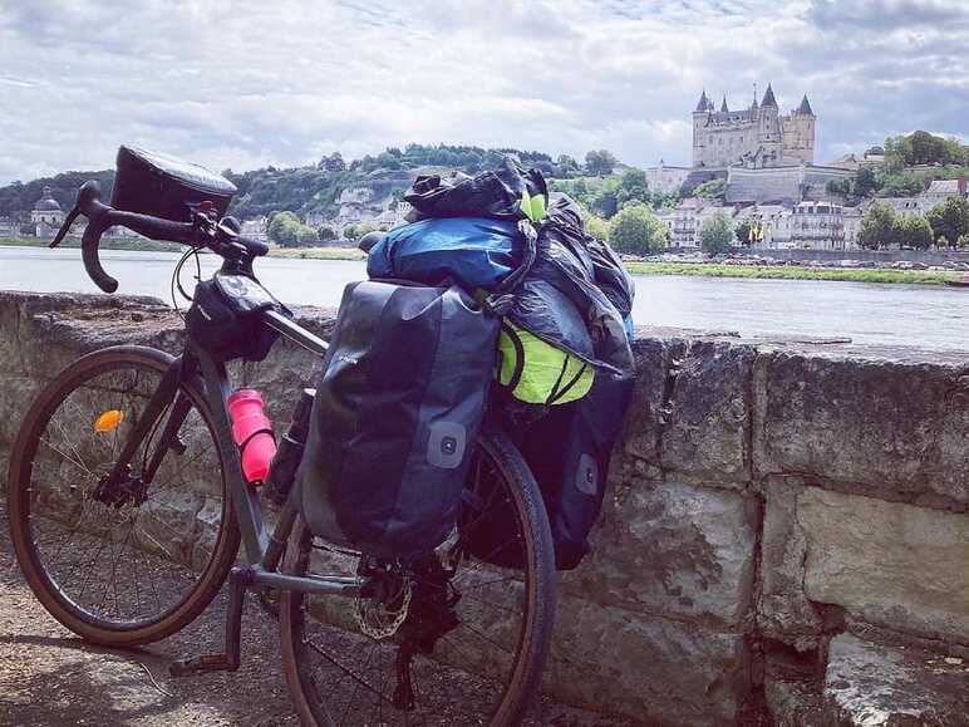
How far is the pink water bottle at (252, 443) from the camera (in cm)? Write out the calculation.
Edges: (238, 389), (264, 482)
True span ≈ 23.6 cm
Span in the image = √((264 - 238)² + (482 - 389)²) = 97 px
Focal length ≈ 1020 px
Depth = focal length × true span / span in the image = 1020 × 23.6 / 97 = 248.2 cm
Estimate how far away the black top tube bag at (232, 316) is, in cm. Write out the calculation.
Edges: (195, 287), (277, 336)
True span ≈ 23.3 cm
Span in the image = √((277 - 195)² + (336 - 287)²) = 96 px
Depth = focal length × true span / span in the image = 1020 × 23.3 / 96 = 247.6 cm
